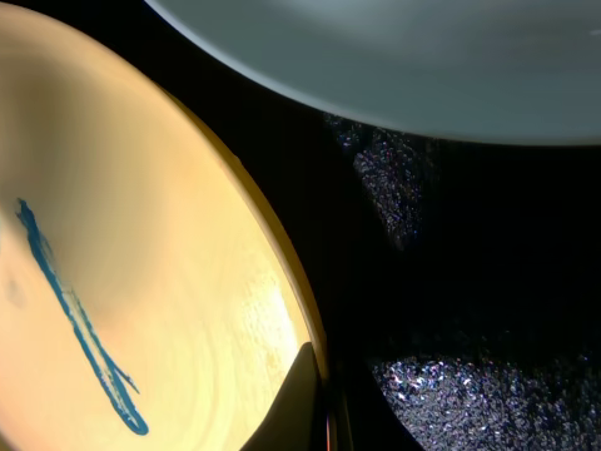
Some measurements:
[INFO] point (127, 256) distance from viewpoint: 12.1 cm
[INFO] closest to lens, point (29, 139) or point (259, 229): Point (259, 229)
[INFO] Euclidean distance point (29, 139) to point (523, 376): 14.7 cm
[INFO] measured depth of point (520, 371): 8.3 cm
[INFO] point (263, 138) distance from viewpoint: 9.3 cm
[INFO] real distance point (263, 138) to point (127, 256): 5.8 cm
